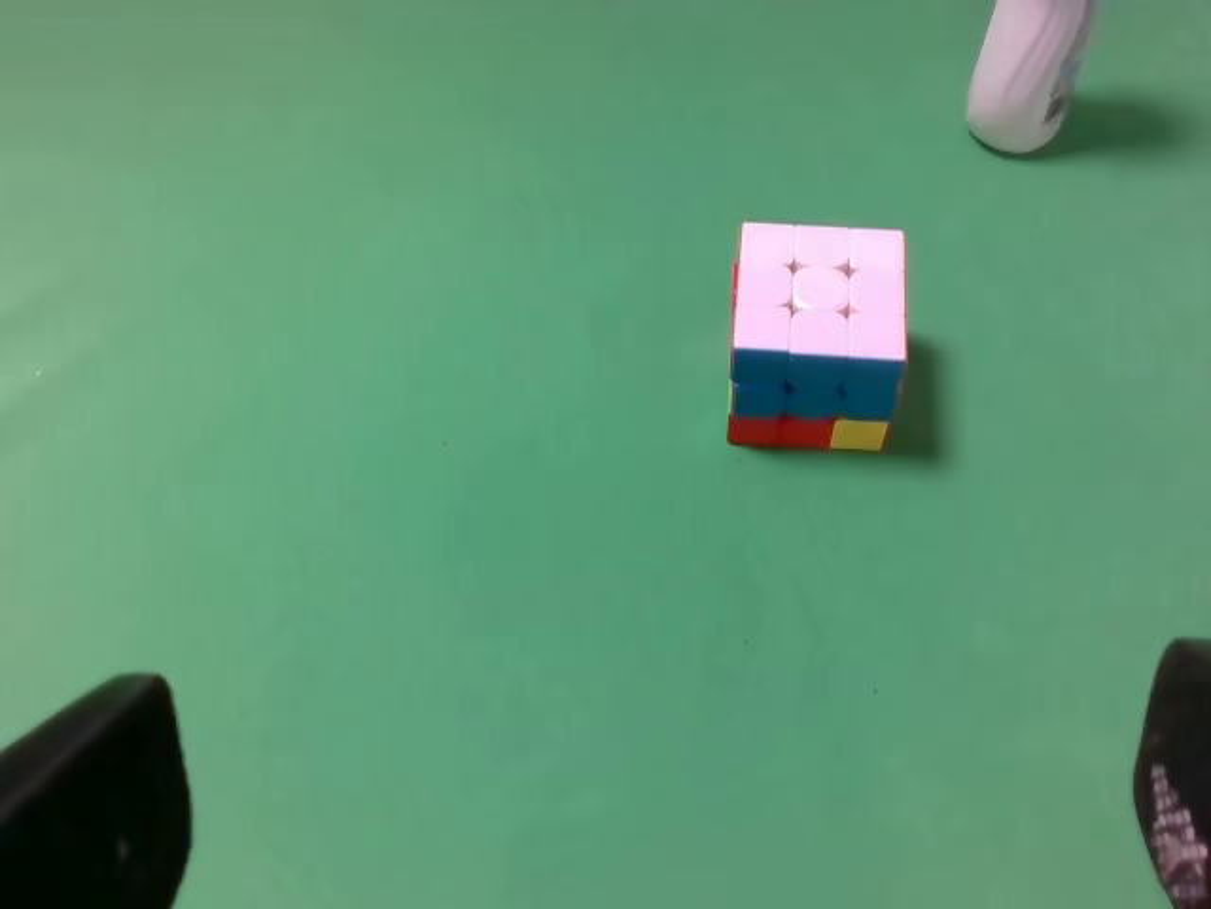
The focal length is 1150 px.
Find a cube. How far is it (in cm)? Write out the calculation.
Position in the image: (818, 288)
Edge pixels: (814, 448), (823, 226)
Span in the image = sqrt((823 - 814)^2 + (448 - 226)^2) = 222 px
Physical span ≈ 7.7 cm
Distance from the camera = focal length * physical span / span in the image = 1150 * 7.7 / 222 = 39.9 cm
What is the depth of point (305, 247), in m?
0.47
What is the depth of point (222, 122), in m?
0.52
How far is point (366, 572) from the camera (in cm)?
39.1
